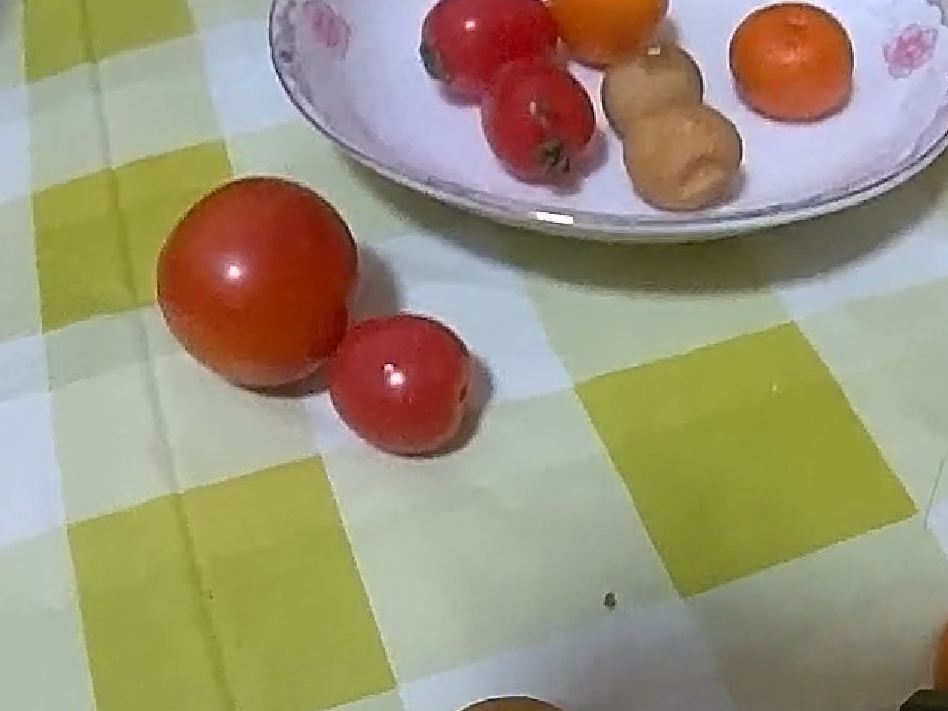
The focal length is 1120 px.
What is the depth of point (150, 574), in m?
0.213
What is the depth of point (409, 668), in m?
0.204
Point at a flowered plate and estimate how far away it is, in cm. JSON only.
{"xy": [932, 102], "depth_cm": 25.2}
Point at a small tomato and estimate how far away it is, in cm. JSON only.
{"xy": [402, 386], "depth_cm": 21.5}
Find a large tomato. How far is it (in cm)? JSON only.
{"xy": [256, 281], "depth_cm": 21.2}
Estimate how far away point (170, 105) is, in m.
0.296
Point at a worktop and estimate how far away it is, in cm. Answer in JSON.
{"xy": [745, 430], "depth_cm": 23.5}
